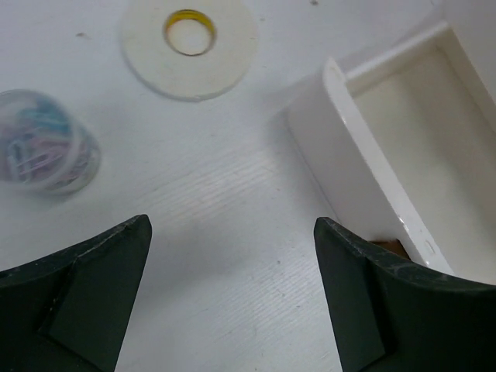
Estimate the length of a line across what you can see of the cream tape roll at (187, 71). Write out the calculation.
True size ≈ 10.9 cm
Edge pixels: (123, 50), (256, 50)
Size in pixels = 256 - 123 = 133 px
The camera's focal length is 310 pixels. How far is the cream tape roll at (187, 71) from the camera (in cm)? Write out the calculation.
Depth = focal length * true size / size in pixels = 310 * 10.9 / 133 = 25.4 cm
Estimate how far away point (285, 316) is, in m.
0.239
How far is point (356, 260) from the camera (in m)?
0.095
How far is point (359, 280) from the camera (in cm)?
9.2
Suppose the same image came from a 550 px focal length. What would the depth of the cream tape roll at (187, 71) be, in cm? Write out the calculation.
Depth = focal length * true size / size in pixels = 550 * 10.9 / 133 = 45.1 cm
